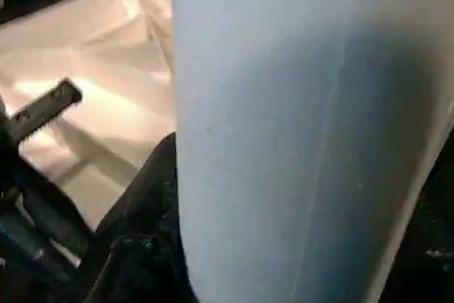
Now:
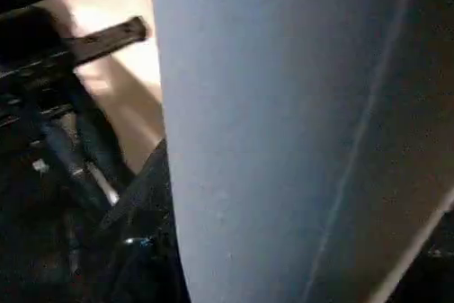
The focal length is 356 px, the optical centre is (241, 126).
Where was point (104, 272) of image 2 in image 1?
on the gripper
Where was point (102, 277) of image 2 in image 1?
on the gripper
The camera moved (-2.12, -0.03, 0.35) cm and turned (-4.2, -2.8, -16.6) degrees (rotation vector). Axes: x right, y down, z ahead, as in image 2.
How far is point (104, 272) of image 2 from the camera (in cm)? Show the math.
Same point in image 1: it moves with the camera, so can't triangulate
Estimated depth ≈ 5.9 cm
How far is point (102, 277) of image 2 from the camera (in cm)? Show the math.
Same point in image 1: it moves with the camera, so can't triangulate
Estimated depth ≈ 5.8 cm
